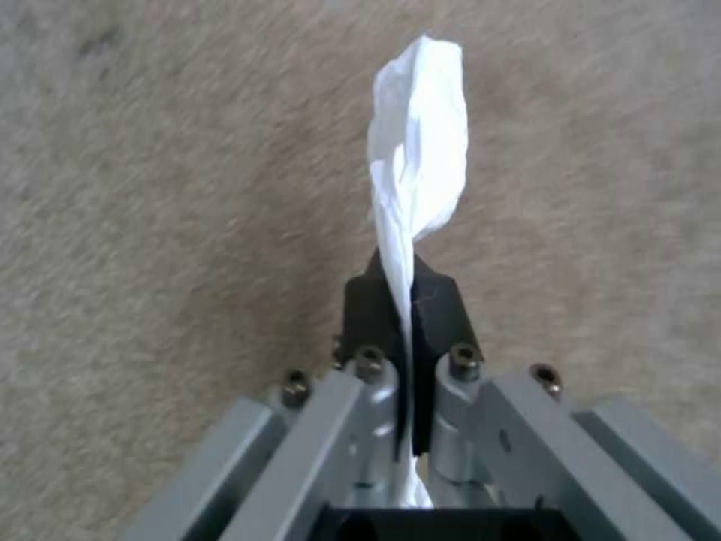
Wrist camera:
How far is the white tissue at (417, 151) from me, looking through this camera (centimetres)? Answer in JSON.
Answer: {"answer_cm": 11.9}
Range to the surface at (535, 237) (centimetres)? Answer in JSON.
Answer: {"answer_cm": 15.9}
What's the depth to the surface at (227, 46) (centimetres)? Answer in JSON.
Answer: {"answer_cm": 16.2}
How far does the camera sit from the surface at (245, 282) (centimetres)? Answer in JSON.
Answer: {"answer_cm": 15.6}
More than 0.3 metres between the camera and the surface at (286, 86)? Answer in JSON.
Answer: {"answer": false}
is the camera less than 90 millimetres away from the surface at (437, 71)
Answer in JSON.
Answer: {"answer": false}
